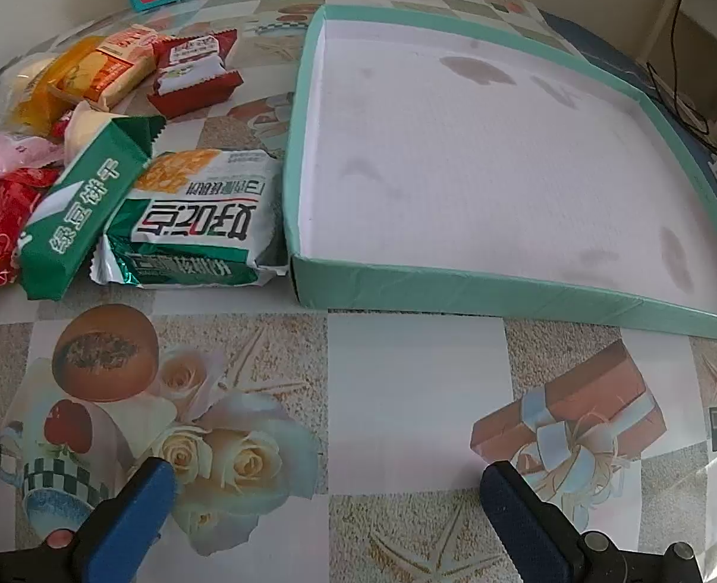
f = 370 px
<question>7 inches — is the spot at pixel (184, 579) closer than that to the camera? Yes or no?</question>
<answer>Yes.</answer>
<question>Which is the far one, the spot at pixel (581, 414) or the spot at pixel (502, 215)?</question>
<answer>The spot at pixel (502, 215).</answer>
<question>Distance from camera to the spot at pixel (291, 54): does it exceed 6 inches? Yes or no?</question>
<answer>Yes.</answer>
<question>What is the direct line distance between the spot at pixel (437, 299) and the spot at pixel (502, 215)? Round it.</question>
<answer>3 inches.</answer>
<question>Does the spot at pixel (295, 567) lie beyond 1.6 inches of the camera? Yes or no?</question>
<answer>Yes.</answer>
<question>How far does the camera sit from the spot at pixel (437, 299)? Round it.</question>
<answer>5 inches.</answer>
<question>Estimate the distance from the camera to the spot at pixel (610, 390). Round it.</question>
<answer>5 inches.</answer>
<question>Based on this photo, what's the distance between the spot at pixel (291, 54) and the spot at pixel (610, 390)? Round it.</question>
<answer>11 inches.</answer>
